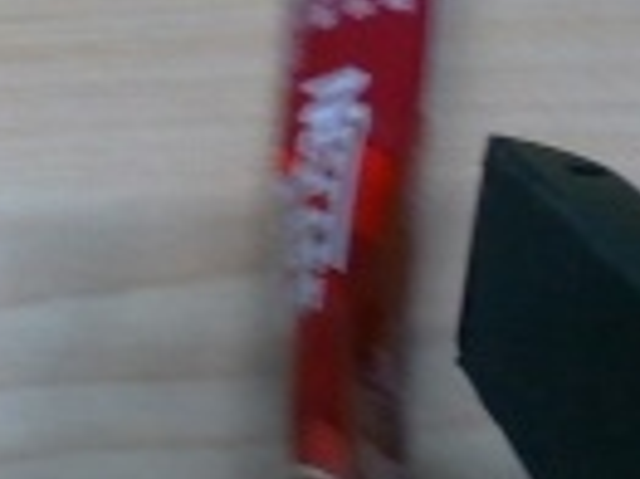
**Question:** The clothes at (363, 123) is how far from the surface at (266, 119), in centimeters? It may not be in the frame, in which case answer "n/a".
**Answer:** n/a

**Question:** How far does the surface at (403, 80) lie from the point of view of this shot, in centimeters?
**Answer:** around 15.0 centimeters

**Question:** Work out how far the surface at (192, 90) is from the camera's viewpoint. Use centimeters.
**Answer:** around 15.9 centimeters

